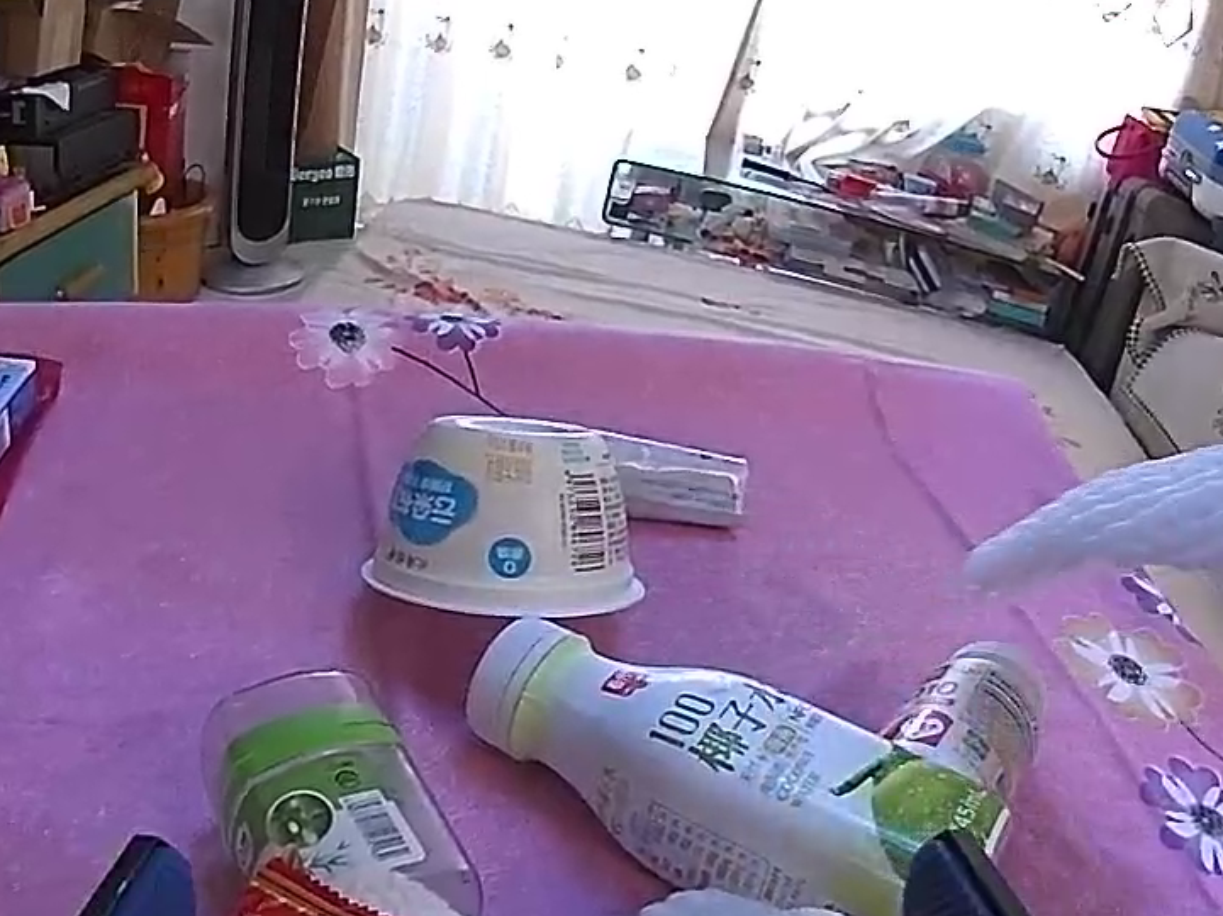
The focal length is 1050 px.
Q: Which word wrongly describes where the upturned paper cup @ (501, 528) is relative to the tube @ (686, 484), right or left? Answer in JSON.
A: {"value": "right"}
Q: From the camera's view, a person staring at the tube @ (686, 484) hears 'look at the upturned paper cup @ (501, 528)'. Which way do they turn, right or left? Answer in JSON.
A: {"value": "left"}
